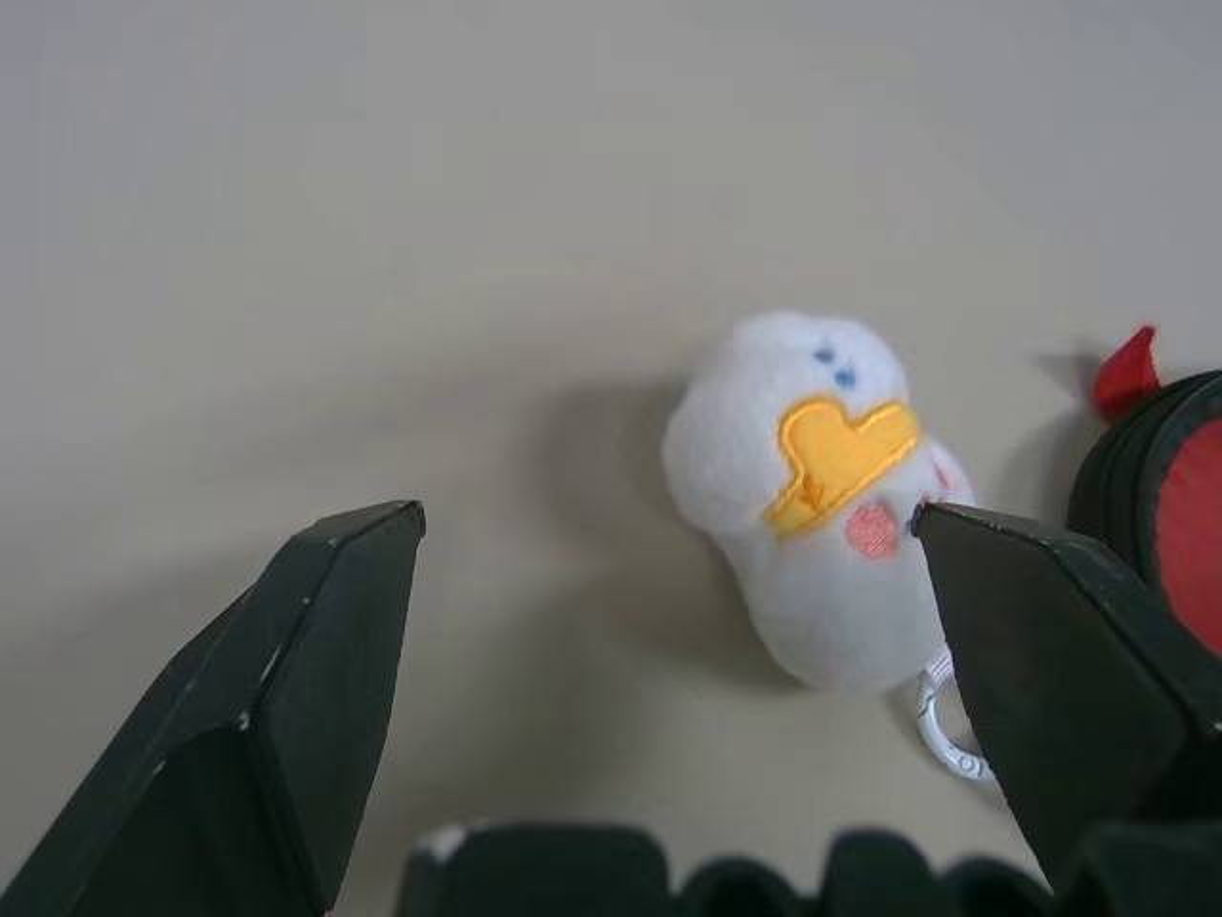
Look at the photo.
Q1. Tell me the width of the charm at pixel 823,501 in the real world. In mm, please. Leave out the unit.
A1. 45

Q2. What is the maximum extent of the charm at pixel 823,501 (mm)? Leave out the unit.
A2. 67

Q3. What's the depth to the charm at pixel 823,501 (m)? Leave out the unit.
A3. 0.128

